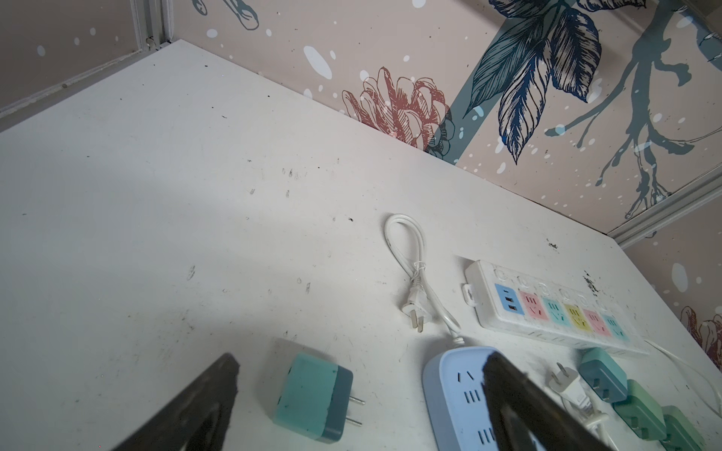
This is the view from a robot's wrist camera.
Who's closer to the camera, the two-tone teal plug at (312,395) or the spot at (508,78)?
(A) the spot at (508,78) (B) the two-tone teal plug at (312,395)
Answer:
(B) the two-tone teal plug at (312,395)
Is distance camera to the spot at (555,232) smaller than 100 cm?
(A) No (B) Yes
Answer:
(B) Yes
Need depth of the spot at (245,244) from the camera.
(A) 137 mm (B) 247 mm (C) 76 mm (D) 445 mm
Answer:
(B) 247 mm
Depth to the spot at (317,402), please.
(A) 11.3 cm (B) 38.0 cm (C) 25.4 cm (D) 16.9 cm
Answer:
(D) 16.9 cm
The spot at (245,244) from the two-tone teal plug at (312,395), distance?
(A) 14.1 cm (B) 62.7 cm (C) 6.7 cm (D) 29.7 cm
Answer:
(A) 14.1 cm
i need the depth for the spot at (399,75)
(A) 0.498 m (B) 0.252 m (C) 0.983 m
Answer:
(A) 0.498 m
